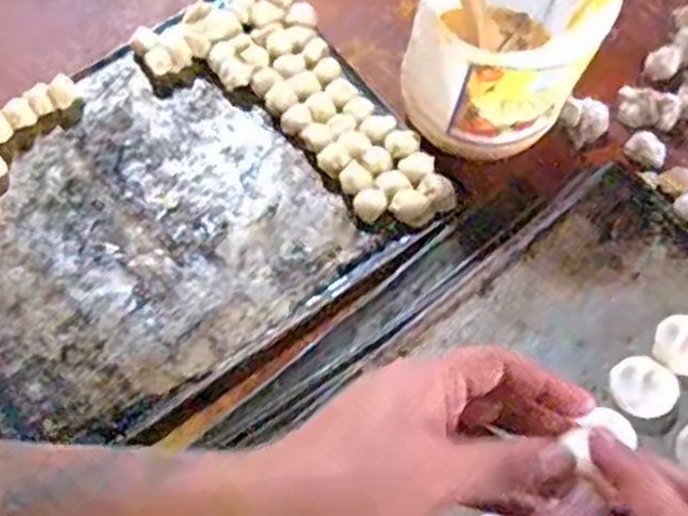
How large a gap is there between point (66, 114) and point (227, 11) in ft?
0.595

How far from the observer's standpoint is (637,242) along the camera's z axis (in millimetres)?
654

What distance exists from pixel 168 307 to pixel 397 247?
20.5 cm

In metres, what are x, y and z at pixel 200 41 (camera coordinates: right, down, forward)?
(-0.136, -0.204, 0.724)

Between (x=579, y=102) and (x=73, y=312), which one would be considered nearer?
(x=73, y=312)

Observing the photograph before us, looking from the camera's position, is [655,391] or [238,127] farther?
[238,127]

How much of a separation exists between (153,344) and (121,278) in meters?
0.068

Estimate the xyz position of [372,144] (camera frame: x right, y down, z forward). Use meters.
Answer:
(0.025, -0.102, 0.702)

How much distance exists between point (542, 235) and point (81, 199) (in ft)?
1.316

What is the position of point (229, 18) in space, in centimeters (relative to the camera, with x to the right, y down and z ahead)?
(-11.0, -22.9, 73.5)

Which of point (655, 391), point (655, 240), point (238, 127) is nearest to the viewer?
point (655, 391)

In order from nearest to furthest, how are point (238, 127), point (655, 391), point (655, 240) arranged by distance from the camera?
1. point (655, 391)
2. point (655, 240)
3. point (238, 127)

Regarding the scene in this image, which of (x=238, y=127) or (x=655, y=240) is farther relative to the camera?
(x=238, y=127)

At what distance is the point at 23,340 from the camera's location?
0.629 meters

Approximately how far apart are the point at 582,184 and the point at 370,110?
198 mm

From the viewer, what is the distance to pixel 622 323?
2.054ft

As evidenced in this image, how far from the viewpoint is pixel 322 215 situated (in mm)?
689

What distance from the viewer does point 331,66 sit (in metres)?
0.728

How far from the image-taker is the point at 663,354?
0.608 meters

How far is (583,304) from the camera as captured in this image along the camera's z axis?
0.629 m

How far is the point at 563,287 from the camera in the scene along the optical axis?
0.633 m

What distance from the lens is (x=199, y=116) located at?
0.723 m

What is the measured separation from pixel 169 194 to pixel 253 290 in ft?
0.403
